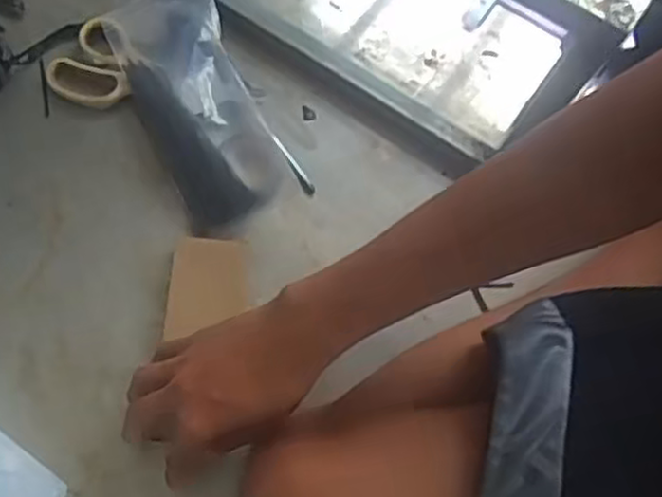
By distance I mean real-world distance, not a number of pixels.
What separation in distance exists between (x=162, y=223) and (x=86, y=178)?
7.5cm

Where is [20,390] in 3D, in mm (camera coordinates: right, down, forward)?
(-232, 107, 508)

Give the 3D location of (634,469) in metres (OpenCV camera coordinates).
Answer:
(0.171, 0.128, 0.459)

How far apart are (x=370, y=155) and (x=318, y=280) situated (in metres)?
0.223

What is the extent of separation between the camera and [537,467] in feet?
1.372

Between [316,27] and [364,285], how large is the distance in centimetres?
33.6

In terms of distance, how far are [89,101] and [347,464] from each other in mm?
368

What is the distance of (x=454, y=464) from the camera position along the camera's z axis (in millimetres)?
414

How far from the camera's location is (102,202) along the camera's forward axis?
57.1 centimetres

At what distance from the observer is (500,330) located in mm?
462

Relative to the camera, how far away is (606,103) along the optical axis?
0.370m

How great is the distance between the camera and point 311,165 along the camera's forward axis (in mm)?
611

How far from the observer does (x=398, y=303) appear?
1.347 ft

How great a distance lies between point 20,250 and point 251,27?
0.925 feet

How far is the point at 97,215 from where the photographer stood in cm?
56.7

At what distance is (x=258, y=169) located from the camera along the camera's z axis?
0.596 meters

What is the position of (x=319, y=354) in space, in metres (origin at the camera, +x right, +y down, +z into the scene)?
(-0.009, 0.059, 0.412)
